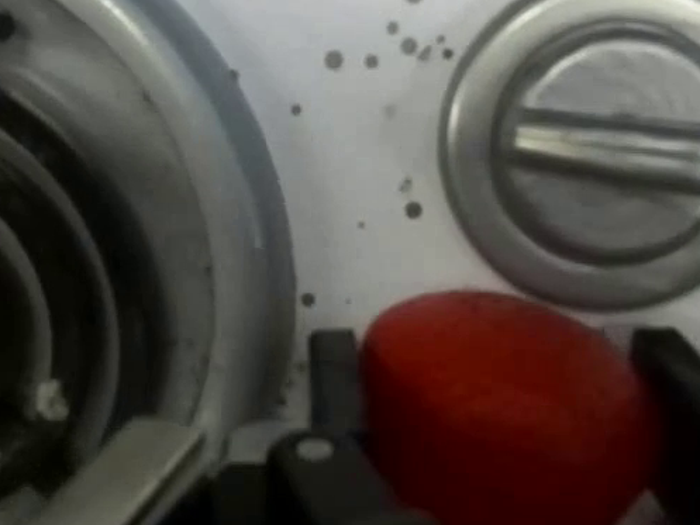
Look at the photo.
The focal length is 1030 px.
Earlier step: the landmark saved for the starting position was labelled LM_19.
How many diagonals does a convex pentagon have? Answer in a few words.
Five diagonals
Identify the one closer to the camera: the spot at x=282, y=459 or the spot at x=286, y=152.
The spot at x=282, y=459.
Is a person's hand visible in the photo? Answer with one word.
No
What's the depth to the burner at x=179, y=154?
About 17 centimeters.
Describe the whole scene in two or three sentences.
A white surface with dark spots fills the background, with a ringed metal burner on the left and a round silver knob at the upper right. At the bottom, a rounded red object sits between dark gripper parts. The image is somewhat blurry.
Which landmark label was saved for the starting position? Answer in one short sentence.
The saved landmark label was LM_19.
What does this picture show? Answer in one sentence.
It shows a close-up of a white, spotted stovetop with a round silver knob and part of a burner, and a rounded red object between dark gripper parts.
